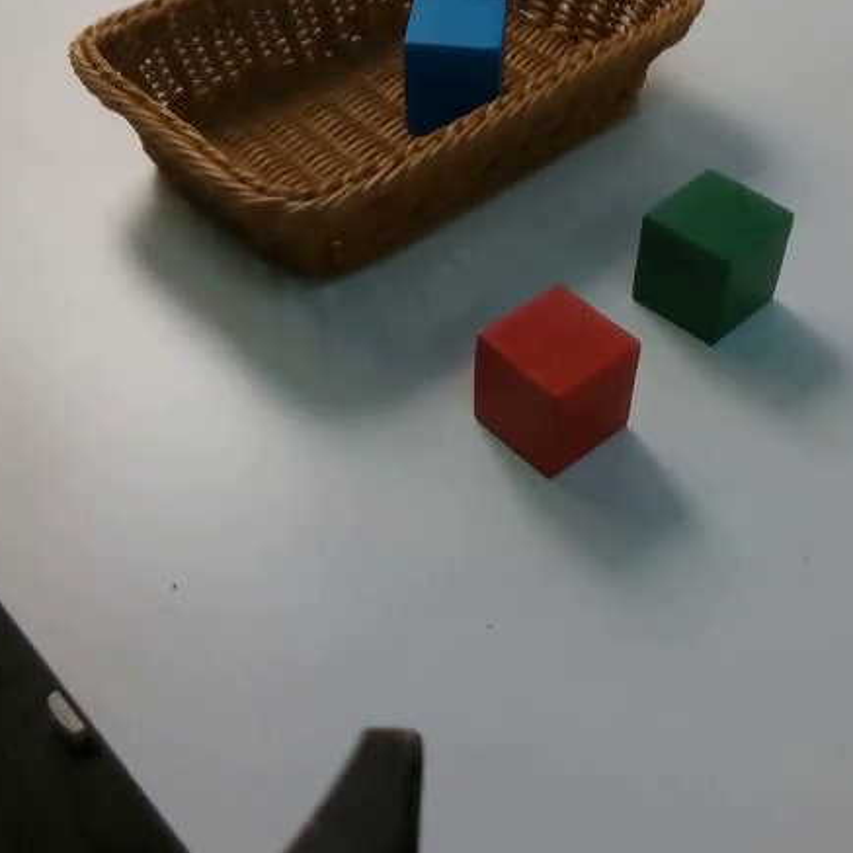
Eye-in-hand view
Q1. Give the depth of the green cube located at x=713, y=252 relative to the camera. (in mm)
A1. 523 millimeters

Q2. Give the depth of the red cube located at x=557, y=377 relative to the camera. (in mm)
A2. 471 millimeters

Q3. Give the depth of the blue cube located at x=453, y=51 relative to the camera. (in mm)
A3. 597 millimeters

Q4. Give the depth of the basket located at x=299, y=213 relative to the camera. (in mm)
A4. 515 millimeters

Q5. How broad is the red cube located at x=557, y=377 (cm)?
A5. 7.4 centimeters

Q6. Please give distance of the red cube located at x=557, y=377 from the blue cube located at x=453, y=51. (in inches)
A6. 8.6 inches

